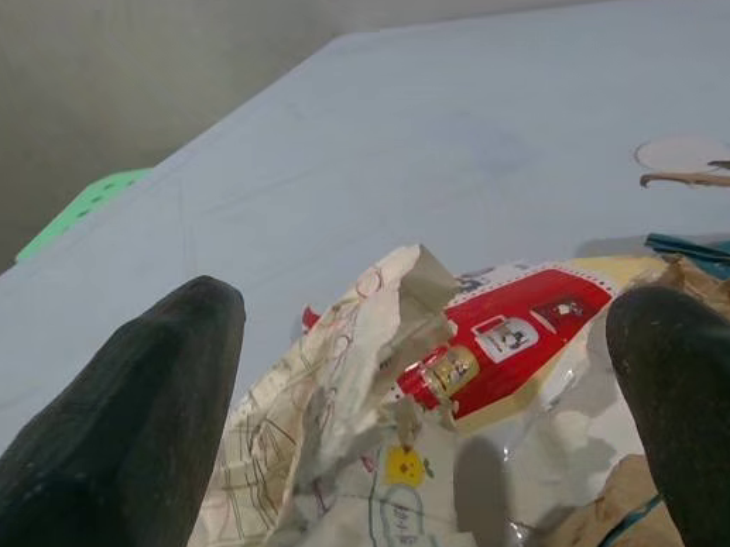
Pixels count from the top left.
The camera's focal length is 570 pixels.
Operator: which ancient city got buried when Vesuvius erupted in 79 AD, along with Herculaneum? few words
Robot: Pompeii
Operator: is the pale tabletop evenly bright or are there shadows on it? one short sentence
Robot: It's softly lit, with some faint shadows near the items on it.
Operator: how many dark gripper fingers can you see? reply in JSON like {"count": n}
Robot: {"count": 2}
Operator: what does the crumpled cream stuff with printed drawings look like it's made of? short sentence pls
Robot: It looks like thin printed paper or a paper-like wrapper.
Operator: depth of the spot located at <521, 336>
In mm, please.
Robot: 186 mm
